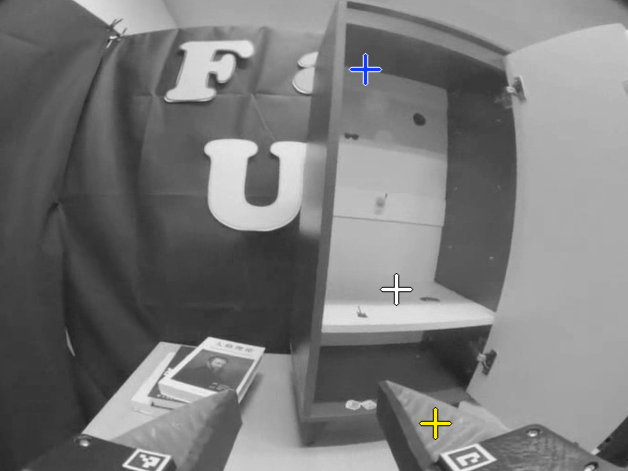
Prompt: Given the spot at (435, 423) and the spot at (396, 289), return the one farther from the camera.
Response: The spot at (396, 289).

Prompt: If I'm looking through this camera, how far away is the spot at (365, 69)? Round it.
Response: 27 inches.

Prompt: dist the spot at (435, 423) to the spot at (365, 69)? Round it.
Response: 33 inches.

